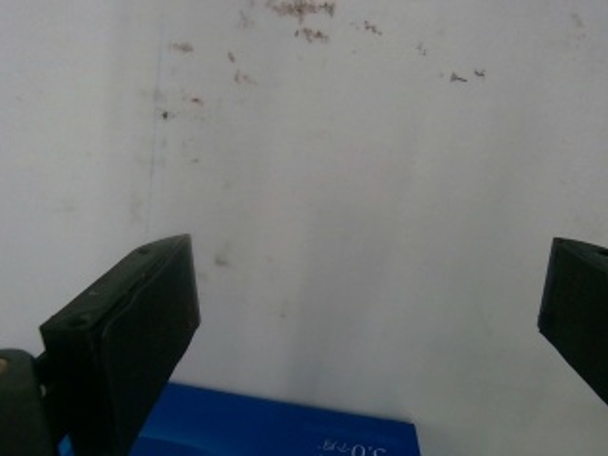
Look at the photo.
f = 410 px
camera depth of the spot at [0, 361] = 6.4cm.
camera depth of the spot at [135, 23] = 19.2cm.
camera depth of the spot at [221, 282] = 21.8cm.
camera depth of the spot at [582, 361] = 7.5cm.
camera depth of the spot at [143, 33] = 19.3cm.
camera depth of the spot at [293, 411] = 22.6cm.
